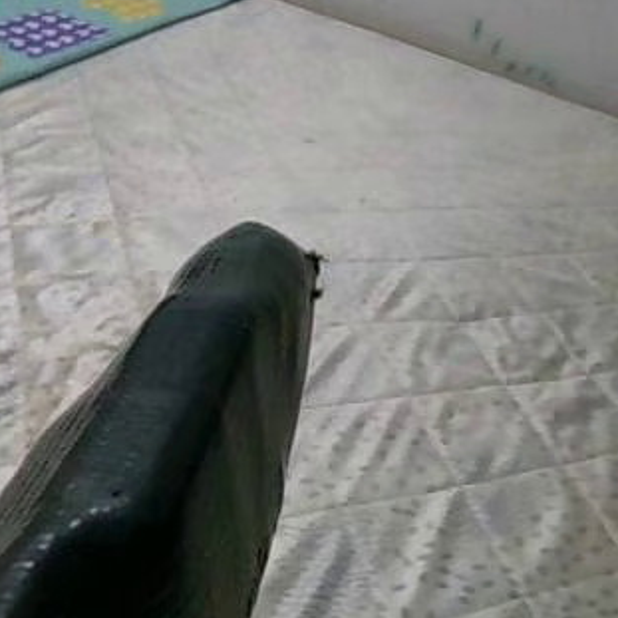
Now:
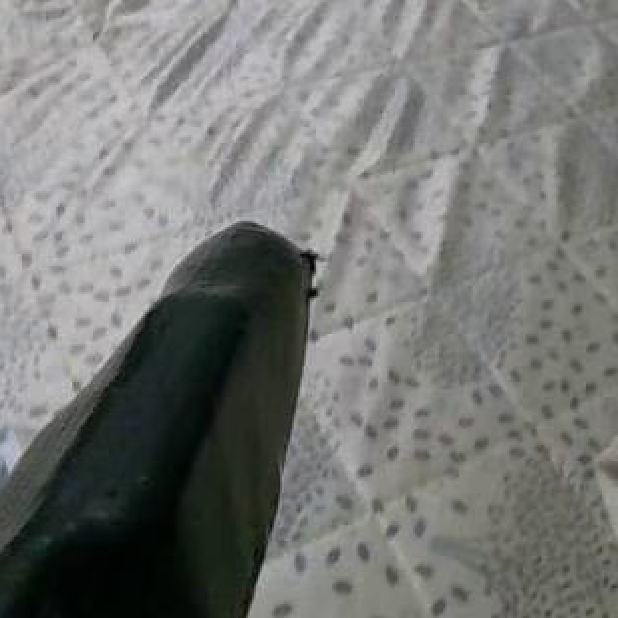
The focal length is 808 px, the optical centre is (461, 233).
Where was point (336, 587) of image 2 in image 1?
out of view
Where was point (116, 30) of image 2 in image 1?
hidden
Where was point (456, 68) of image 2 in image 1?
[400, 517]
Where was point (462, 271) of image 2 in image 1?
out of view
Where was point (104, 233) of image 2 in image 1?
out of view
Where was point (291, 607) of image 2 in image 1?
out of view
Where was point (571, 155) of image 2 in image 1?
out of view
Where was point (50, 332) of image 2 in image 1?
out of view
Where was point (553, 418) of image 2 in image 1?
out of view
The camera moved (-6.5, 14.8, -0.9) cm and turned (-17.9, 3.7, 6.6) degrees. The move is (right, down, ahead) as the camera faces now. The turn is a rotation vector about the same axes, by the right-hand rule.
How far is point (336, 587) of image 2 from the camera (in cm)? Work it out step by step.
In image 1: out of view, so can't triangulate
Estimated depth ≈ 36.4 cm
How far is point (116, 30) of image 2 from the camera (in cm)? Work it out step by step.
In image 1: hidden, so can't triangulate
Estimated depth ≈ 57.8 cm
